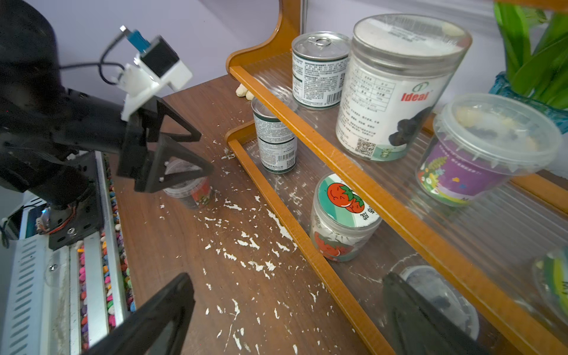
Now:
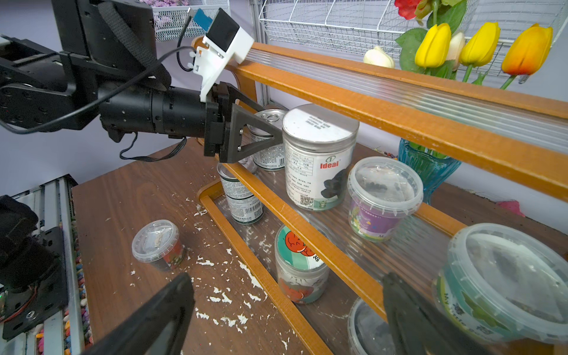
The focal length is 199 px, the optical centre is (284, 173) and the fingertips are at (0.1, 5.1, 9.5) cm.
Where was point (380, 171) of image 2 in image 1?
[485, 112]
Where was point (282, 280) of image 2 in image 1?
[317, 235]
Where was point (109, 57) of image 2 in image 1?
out of view
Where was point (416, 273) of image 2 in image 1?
[512, 250]
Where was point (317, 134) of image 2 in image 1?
[410, 47]
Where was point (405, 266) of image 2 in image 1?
[494, 238]
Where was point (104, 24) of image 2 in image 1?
out of view
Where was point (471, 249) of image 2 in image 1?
out of view
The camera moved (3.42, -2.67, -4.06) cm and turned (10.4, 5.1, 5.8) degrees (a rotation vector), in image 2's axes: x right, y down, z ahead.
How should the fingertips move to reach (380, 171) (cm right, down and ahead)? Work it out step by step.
Match in image 1: (485, 112)
Lens distortion: small
Without the rotation = (485, 112) rotated by (-10.4, -5.1, -5.8) degrees = (440, 136)
Parallax in x = 440 - 380 = 60 px
Pixels from centre = 440 - 284 = 156 px
Depth = (focal length * move right - pixels from centre * move ahead) / parallax = (199 * 3.42 - 156 * (-4.06)) / 60 = (680.58 - (-633.36)) / 60 = 1313.94 / 60 = 21.9 cm
Right of the camera = (x - centre x) * depth / focal length = (380 - 284) * 21.9 / 199 = 10.6 cm
Down from the camera = (y - centre y) * depth / focal length = (171 - 173) * 21.9 / 199 = -0.2 cm
Offset = (right, down, depth) - fingertips = (10.6, -0.2, 21.9) - (0.1, 5.1, 9.5) = (10.5, -5.3, 12.4) cm
Between the fingers? no
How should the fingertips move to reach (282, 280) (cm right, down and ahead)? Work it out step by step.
Match in image 1: (317, 235)
Lens distortion: small
Without the rotation = (317, 235) rotated by (-10.4, -5.1, -5.8) degrees = (309, 273)
Parallax in x = 309 - 282 = 27 px
Pixels from centre = 309 - 284 = 25 px
Depth = (focal length * move right - pixels from centre * move ahead) / parallax = (199 * 3.42 - 25 * (-4.06)) / 27 = (680.58 - (-101.5)) / 27 = 782.08 / 27 = 29.0 cm
Right of the camera ~ -0.3 cm
Down from the camera ~ 14.6 cm
Offset = (right, down, depth) - fingertips = (-0.3, 14.6, 29.0) - (0.1, 5.1, 9.5) = (-0.4, 9.5, 19.5) cm
Between the fingers? no
